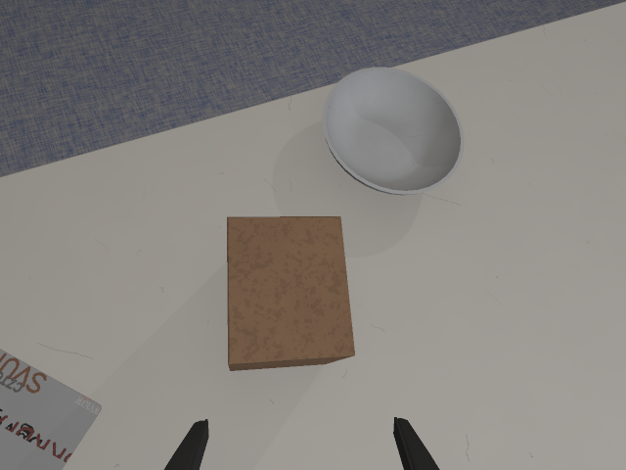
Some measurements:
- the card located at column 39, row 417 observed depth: 10.0 inches.
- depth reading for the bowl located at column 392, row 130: 14.4 inches.
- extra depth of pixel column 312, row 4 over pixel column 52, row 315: 46.8 inches.
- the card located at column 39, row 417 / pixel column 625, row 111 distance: 22.1 inches.
